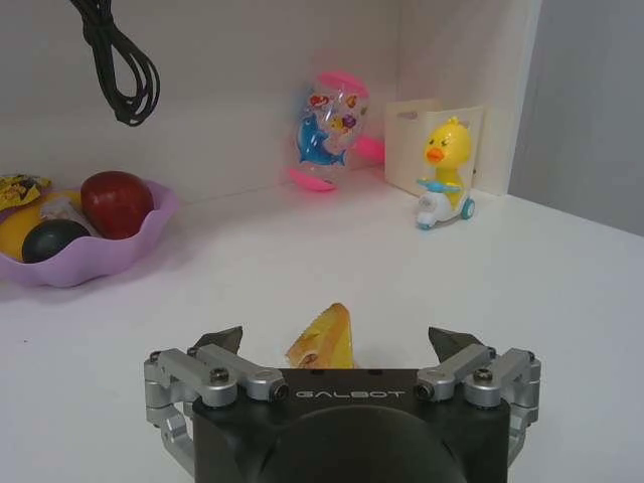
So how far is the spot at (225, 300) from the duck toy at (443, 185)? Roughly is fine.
Roughly 11 in.

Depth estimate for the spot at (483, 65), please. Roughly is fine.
Roughly 21 in.

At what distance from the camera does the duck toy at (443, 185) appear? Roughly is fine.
Roughly 18 in.

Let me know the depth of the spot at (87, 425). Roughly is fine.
Roughly 10 in.

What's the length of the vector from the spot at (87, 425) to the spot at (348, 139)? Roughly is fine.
Roughly 18 in.

